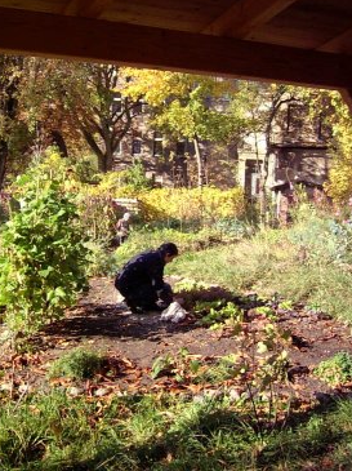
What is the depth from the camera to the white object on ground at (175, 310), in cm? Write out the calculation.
Opposite edges: (179, 303), (162, 320)
Actual size across the view ≈ 32.2 cm
Size in pixels = sqrt((179 - 162)^2 + (320 - 303)^2) = 24 px
Focal length ≈ 570 px
Depth = focal length * actual size / size in pixels = 570 * 32.2 / 24 = 764.8 cm
